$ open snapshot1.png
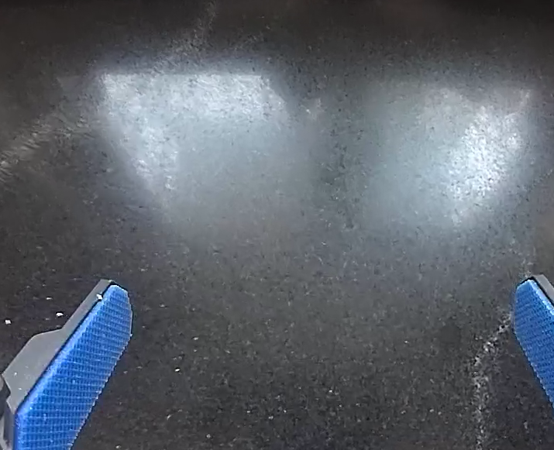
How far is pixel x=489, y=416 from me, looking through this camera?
220 mm
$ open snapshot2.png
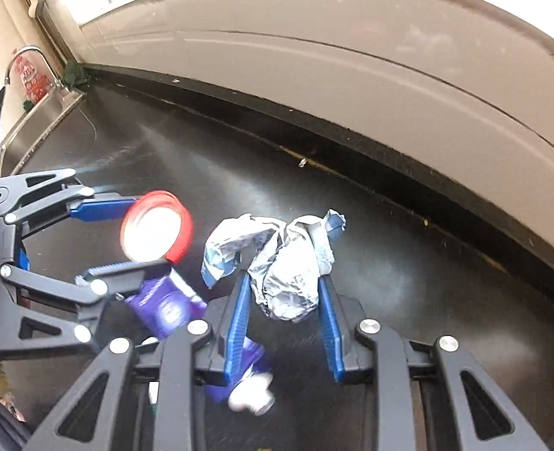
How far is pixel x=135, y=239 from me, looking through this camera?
153 mm
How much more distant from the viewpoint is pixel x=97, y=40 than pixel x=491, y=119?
253 mm
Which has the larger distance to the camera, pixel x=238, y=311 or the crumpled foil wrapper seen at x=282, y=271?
The crumpled foil wrapper seen at x=282, y=271
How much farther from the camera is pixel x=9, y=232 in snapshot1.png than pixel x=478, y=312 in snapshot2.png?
108 mm
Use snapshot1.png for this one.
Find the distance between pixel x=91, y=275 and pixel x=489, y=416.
228 mm
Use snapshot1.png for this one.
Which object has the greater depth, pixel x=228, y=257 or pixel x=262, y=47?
Pixel x=262, y=47
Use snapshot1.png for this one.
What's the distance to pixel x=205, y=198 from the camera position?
268 mm
